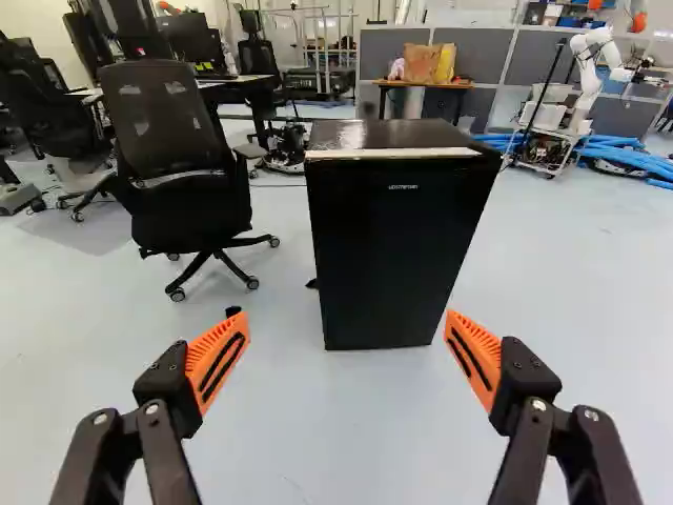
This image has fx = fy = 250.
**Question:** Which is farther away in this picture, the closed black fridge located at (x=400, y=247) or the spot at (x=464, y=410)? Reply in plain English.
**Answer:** In terms of distance to the camera, between the closed black fridge located at (x=400, y=247) and the spot at (x=464, y=410) the larger belongs to the spot at (x=464, y=410).

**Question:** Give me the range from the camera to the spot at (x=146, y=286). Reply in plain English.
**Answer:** The spot at (x=146, y=286) appears at a camera distance of 1.33m.

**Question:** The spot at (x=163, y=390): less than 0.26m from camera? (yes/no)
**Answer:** yes

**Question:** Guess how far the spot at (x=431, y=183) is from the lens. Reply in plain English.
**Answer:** From the lens, the spot at (x=431, y=183) is about 0.59m away.

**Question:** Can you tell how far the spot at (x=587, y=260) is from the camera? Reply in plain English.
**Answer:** The camera sees the spot at (x=587, y=260) at a depth of 1.47m.

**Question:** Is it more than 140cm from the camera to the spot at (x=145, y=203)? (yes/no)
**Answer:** no

